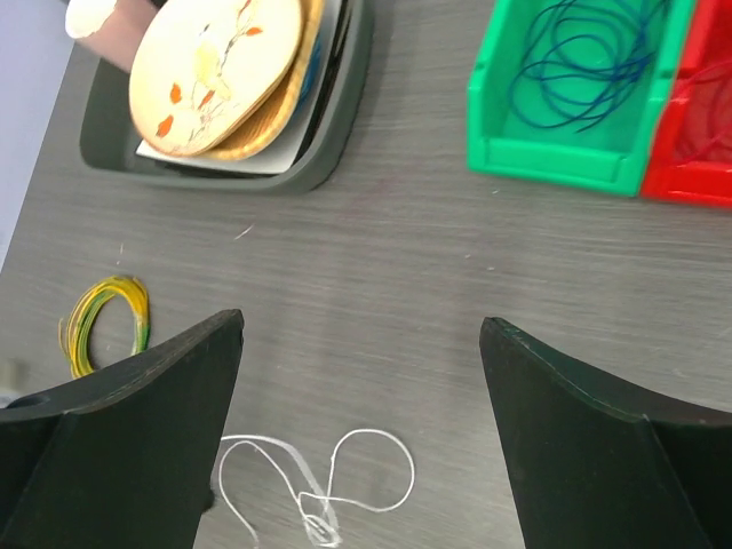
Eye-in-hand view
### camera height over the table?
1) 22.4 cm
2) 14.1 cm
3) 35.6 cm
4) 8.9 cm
3

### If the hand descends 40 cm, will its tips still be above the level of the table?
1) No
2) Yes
1

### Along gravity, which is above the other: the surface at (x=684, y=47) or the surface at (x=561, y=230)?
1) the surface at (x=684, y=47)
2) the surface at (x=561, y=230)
1

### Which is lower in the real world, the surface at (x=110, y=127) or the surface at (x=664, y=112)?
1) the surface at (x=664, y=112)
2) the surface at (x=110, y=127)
2

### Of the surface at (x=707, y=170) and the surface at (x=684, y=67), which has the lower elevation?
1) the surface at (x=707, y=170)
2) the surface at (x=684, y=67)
1

